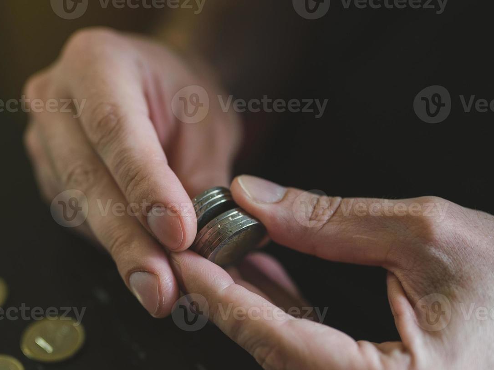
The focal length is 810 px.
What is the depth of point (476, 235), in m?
0.235
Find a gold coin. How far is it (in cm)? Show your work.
Location: (53, 339)
Edges: (20, 346), (84, 333)
Size in pixels = sqrt((84 - 20)**2 + (346 - 333)**2) = 65 px
Actual size ~ 2.2 cm
Distance = focal length * actual size / size in pixels = 810 * 2.2 / 65 = 27.4 cm
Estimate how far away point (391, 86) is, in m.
0.318
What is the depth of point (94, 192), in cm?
27.8
